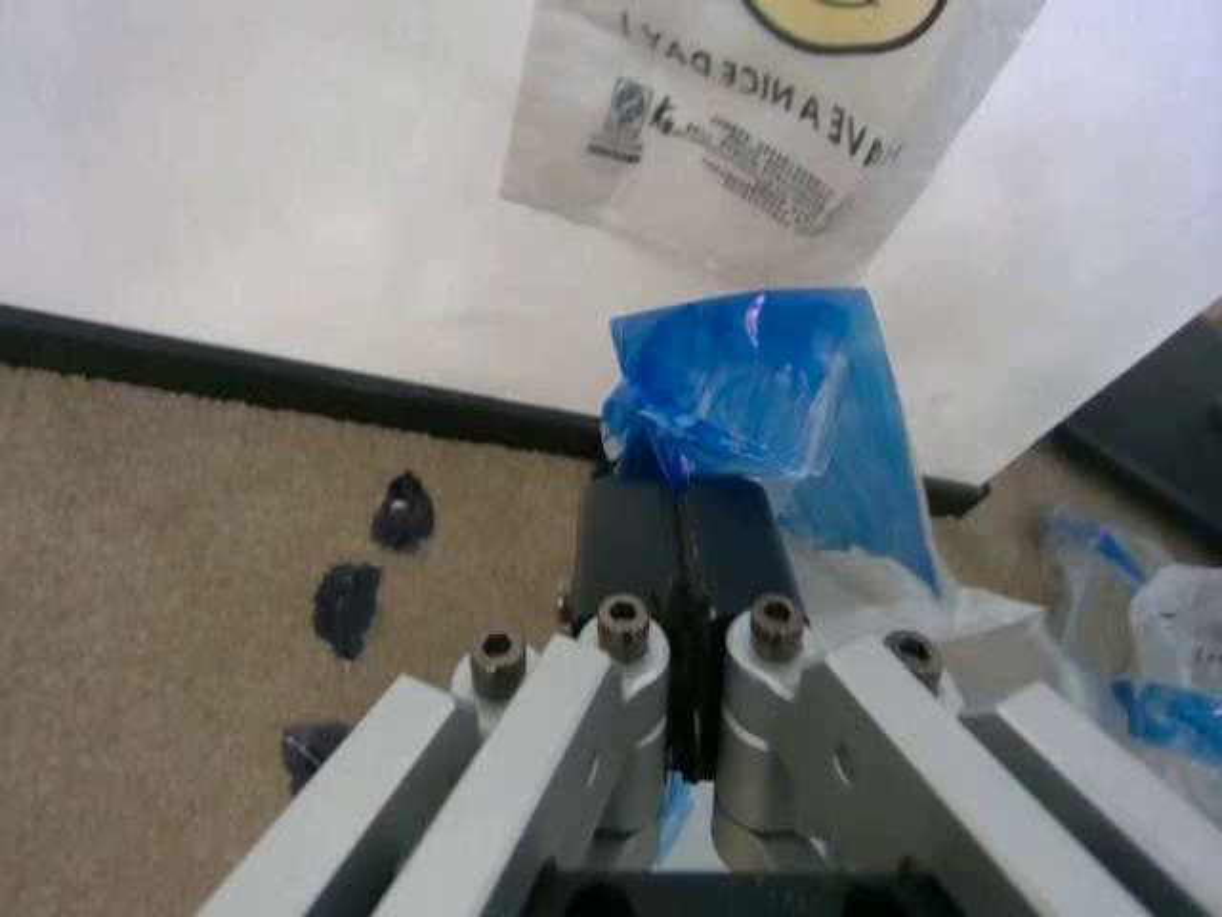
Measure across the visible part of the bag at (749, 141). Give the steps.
Actual size ≈ 28.8 cm
Opposite edges: (510, 141), (948, 141)
Size in pixels = 948 - 510 = 438 px
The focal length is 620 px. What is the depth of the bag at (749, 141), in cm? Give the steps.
Distance = focal length * actual size / size in pixels = 620 * 28.8 / 438 = 40.8 cm
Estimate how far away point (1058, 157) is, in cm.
43.5
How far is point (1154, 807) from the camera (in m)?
0.062
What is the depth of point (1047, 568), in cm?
80.8
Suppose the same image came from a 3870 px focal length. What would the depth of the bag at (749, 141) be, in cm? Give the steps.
Distance = focal length * actual size / size in pixels = 3870 * 28.8 / 438 = 254.5 cm
